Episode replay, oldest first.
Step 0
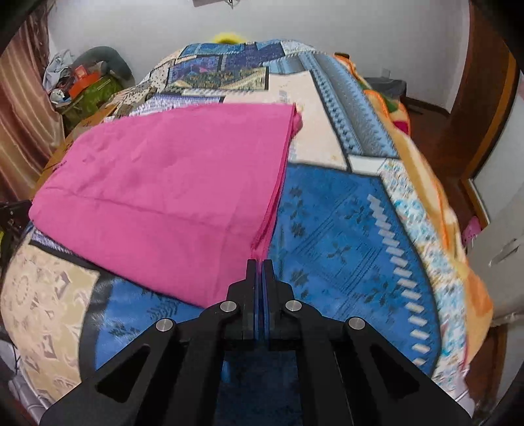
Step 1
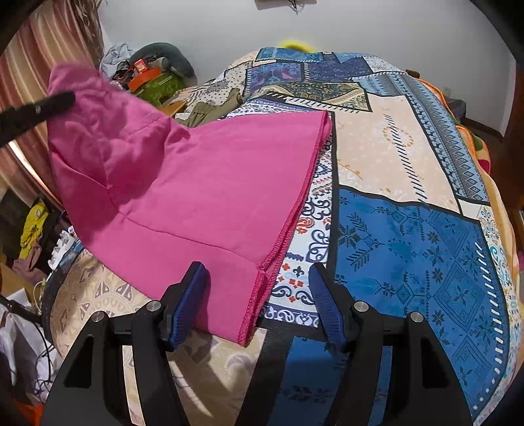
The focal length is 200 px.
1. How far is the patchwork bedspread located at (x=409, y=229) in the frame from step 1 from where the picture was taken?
Close to 14.5 centimetres.
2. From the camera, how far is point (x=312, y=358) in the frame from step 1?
I'd estimate 8.7 centimetres.
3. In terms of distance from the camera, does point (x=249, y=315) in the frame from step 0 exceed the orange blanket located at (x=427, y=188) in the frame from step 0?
Nope
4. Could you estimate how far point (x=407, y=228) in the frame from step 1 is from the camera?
Somewhere near 14.6 centimetres.
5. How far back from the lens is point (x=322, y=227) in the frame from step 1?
I'd say 14.6 centimetres.
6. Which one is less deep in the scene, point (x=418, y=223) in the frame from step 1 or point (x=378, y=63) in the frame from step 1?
Closer: point (x=418, y=223) in the frame from step 1
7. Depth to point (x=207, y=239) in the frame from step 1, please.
The depth is 13.0 centimetres.
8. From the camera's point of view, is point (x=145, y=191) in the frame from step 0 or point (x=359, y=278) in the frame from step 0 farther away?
The farther one is point (x=145, y=191) in the frame from step 0.
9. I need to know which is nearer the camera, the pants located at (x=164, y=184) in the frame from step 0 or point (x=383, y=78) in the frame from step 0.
The pants located at (x=164, y=184) in the frame from step 0 sits closer.
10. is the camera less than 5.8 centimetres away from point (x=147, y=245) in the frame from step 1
Nope
